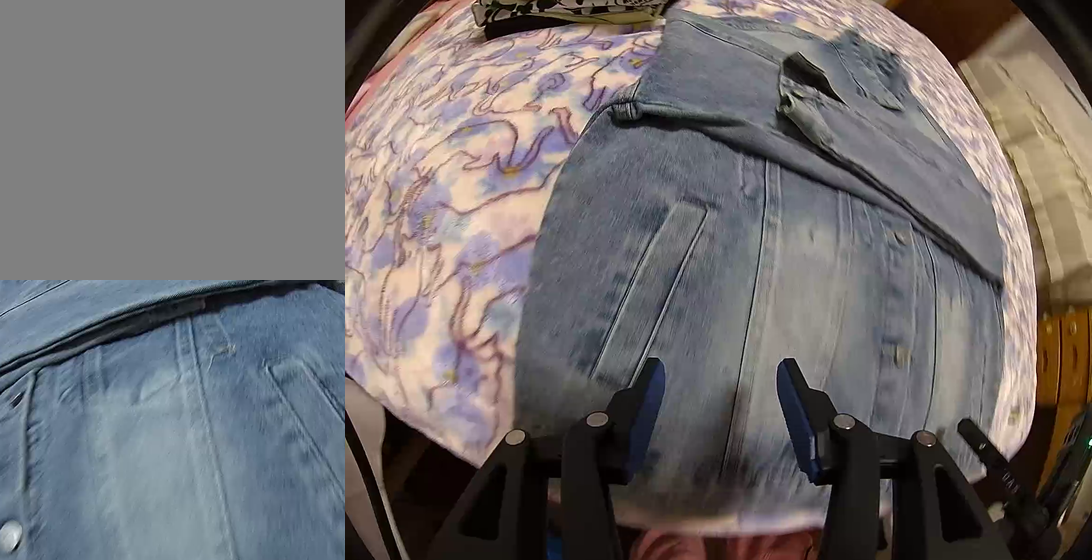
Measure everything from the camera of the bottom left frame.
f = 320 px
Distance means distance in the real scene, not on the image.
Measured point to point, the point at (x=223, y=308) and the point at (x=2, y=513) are 20.4 cm apart.
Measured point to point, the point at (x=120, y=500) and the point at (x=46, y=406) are 9.6 cm apart.
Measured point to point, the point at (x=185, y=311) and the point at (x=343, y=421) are 13.6 cm apart.
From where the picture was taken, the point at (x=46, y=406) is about 21.5 cm away.
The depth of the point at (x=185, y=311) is 23.1 cm.
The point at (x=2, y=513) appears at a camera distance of 17.9 cm.
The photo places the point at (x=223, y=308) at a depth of 22.4 cm.
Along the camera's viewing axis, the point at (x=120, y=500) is 16.3 cm out.
